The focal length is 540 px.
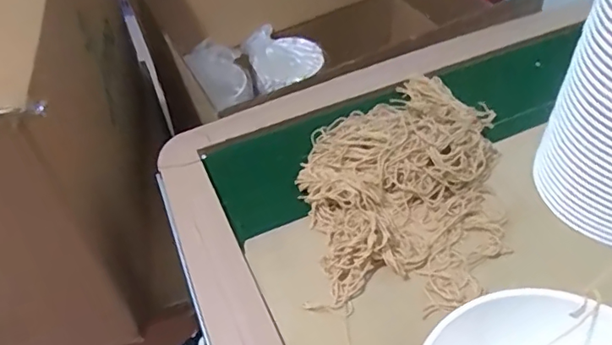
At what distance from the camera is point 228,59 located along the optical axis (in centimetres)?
119.5

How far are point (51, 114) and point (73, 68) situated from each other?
0.061m

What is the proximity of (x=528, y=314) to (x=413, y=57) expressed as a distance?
0.444 metres

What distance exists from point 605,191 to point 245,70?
0.880 m

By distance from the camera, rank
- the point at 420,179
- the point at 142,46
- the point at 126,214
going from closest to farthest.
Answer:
the point at 420,179
the point at 126,214
the point at 142,46

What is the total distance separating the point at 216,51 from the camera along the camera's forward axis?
115.5 centimetres

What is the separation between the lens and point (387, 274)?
0.499m

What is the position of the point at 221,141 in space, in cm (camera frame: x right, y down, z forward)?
(-9.9, -3.6, 63.3)

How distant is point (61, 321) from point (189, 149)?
280mm

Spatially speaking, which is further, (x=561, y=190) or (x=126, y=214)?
(x=126, y=214)

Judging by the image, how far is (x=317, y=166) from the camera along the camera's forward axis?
584 millimetres

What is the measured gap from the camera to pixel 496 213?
537 millimetres

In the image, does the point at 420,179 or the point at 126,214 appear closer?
the point at 420,179

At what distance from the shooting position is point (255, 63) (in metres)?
1.254

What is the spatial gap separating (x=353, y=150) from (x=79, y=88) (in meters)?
0.347

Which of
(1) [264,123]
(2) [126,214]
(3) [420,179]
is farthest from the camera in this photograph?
(2) [126,214]

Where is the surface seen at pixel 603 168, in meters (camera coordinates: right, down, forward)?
(0.281, -0.004, 0.510)

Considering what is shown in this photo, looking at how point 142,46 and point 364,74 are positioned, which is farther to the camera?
point 142,46

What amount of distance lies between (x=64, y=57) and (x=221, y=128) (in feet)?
0.659

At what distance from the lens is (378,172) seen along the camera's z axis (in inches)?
21.52

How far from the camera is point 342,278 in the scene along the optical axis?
1.607 ft

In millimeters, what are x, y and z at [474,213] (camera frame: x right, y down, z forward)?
(168, 41, 537)

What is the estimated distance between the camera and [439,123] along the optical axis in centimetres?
56.8
